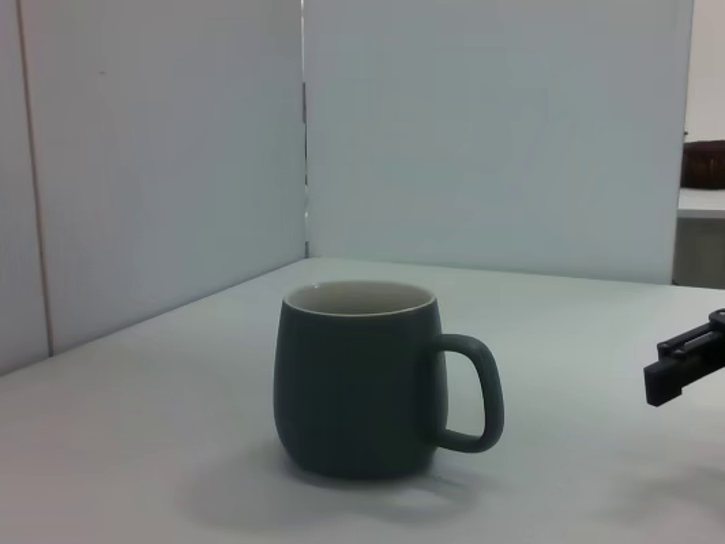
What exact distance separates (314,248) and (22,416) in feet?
1.594

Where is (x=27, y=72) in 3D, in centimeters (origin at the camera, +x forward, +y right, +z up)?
(55.7, -22.5, 13.4)

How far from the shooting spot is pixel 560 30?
0.794 meters

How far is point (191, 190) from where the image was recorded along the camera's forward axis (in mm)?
731

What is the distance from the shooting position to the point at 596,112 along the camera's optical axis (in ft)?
2.608

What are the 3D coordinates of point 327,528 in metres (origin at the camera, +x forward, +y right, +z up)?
(0.363, -0.015, -0.112)

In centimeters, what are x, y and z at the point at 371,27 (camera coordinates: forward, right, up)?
(86.8, 0.9, 25.4)

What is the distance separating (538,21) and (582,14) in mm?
40

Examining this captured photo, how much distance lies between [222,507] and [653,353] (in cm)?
34.2

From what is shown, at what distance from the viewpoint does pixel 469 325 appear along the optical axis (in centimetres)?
66.9

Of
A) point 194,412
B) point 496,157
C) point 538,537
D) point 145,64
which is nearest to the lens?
point 538,537

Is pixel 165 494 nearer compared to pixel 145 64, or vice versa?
pixel 165 494

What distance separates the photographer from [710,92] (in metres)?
1.692

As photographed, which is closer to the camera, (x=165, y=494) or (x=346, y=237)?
(x=165, y=494)

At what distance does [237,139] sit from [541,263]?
1.068 ft

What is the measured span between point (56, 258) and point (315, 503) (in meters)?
0.309

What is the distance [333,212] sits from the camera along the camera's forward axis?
927 mm

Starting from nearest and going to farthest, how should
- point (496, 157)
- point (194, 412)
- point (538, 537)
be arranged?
point (538, 537), point (194, 412), point (496, 157)

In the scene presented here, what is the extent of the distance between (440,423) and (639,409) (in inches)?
5.61

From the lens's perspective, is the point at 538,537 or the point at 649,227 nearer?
the point at 538,537

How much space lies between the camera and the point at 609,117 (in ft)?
2.593

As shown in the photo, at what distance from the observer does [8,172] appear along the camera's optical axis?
21.59 inches

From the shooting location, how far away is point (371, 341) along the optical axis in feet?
1.245
